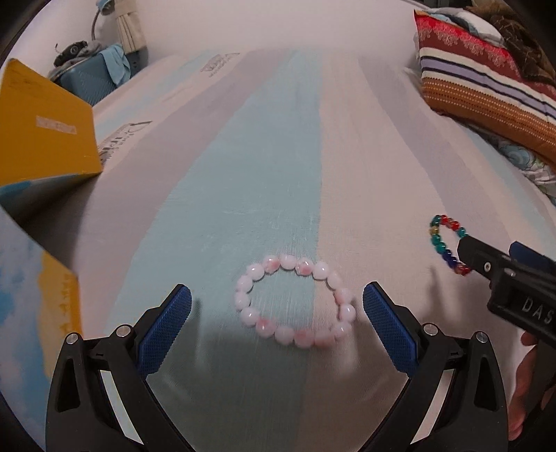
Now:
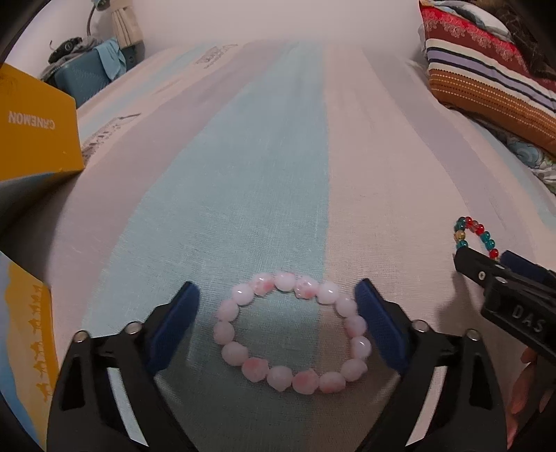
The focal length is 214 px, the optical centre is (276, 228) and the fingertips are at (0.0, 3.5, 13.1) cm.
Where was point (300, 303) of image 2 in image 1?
[299, 279]
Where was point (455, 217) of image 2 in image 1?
[431, 214]
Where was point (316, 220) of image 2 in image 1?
[311, 216]
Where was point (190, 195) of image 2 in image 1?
[207, 196]
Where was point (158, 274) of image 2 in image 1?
[183, 259]
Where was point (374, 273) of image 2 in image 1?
[358, 257]
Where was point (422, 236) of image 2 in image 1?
[399, 230]
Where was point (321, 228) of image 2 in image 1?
[314, 222]
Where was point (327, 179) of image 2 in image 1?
[320, 183]
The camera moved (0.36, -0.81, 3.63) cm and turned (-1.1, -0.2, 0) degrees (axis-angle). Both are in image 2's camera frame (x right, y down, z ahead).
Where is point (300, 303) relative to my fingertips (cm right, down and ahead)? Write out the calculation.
In image 1: (299, 279)
Lens distortion: too large to triangulate
Estimated depth: about 10.5 cm
Right of the camera: about 1.2 cm
Down from the camera: about 3.9 cm
Offset = (right, down, depth) - fingertips = (1.2, 3.9, 10.5) - (0.0, 3.5, 13.1) = (1.2, 0.4, -2.6) cm
Between the fingers? maybe
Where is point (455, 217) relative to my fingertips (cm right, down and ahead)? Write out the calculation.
In image 1: (431, 214)
Lens distortion: too large to triangulate
Estimated depth: about 14.3 cm
Right of the camera: about 16.1 cm
Down from the camera: about -1.0 cm
Offset = (right, down, depth) - fingertips = (16.1, -1.0, 14.3) - (0.0, 3.5, 13.1) = (16.1, -4.5, 1.2) cm
Between the fingers? no
